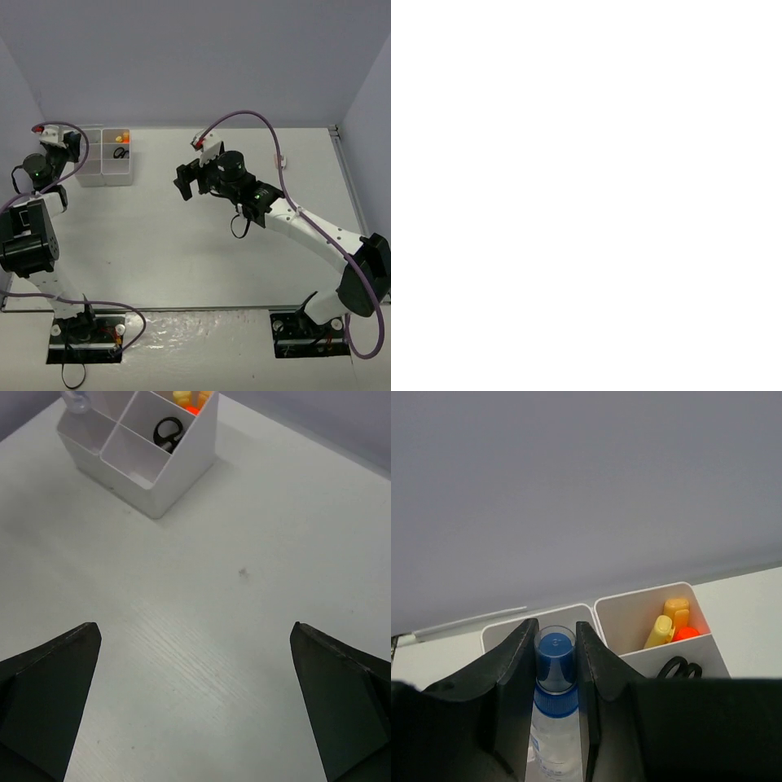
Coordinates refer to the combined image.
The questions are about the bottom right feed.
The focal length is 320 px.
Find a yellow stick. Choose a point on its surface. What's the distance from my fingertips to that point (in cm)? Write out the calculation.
Where the fingertips would meet: at (557, 627), depth ≈ 14.9 cm
Yellow stick: at (662, 630), depth ≈ 27.0 cm
Ahead = object depth − fingertip depth = 27.0 − 14.9 = 12.1 cm
Right of the fingertips ≈ 8.5 cm
Down from the fingertips ≈ 1.6 cm
Straight-line distance = √(ahead² + right² + down²) = √(12.1² + 8.5² + 1.6²) = 14.9 cm
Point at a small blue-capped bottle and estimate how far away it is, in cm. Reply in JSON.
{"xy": [555, 672], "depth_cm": 12.5}
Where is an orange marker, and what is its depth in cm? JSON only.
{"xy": [688, 633], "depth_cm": 28.3}
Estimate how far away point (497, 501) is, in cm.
36.7
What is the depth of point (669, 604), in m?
0.294
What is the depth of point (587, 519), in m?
0.412
